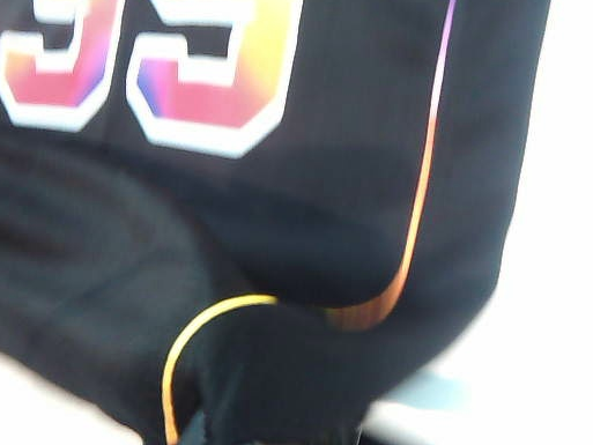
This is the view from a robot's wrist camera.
Q: I need to know: is the point at [583, 186] nearer the camera than the point at [289, 277] is?
A: yes
Q: How far would I have to move to get from the point at [404, 19] to the point at [422, 71] in a straight line? Roughly is fine. Say it as you would aloud.
A: one inch
Q: Say the depth of the point at [422, 71]. Roughly is fine. Say it as you would aloud.
A: ten inches
